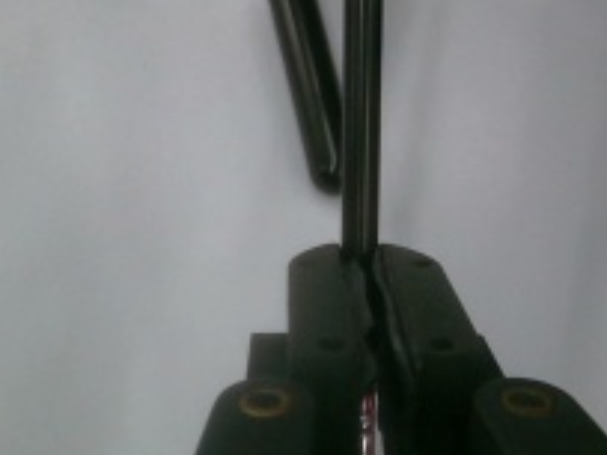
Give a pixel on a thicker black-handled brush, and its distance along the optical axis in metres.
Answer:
(304,49), 0.212 metres

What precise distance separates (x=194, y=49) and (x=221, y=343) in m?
0.103

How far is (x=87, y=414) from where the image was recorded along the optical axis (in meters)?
0.178

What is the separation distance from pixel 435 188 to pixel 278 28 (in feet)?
0.247

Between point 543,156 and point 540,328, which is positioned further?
point 543,156

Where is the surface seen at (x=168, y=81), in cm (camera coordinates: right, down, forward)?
(-4.6, -4.9, 21.9)

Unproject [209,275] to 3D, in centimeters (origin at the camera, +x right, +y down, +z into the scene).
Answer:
(-2.9, 1.5, 19.7)

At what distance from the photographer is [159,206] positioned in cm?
20.3

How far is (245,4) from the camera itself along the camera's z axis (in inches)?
9.20

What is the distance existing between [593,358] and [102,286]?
0.152m

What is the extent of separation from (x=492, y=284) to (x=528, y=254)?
1.7 cm

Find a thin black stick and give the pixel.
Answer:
[358,81]

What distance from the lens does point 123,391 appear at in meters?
0.182

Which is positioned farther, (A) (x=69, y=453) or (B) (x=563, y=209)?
(B) (x=563, y=209)

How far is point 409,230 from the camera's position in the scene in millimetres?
209

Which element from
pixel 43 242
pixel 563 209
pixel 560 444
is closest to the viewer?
pixel 560 444

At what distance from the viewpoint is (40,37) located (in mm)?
220

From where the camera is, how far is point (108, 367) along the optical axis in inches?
7.24

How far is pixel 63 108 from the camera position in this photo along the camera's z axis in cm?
21.2
